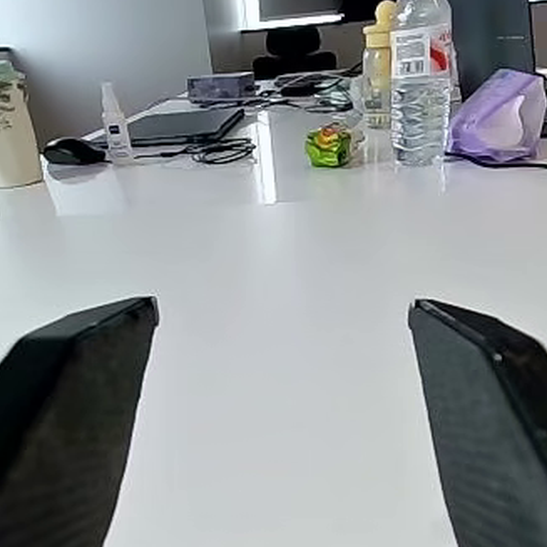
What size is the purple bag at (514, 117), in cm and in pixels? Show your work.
Physical size: about 9.9 cm
Endpoints: (463, 107), (543, 124)
Size in the image = sqrt((543 - 463)^2 + (124 - 107)^2) = 82 px
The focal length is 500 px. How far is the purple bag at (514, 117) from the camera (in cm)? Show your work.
Distance = focal length * physical size / size in the image = 500 * 9.9 / 82 = 60.4 cm
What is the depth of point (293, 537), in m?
0.18
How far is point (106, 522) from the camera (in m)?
0.08
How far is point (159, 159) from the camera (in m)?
0.79
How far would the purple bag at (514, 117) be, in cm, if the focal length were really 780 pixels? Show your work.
Distance = focal length * physical size / size in the image = 780 * 9.9 / 82 = 94.2 cm
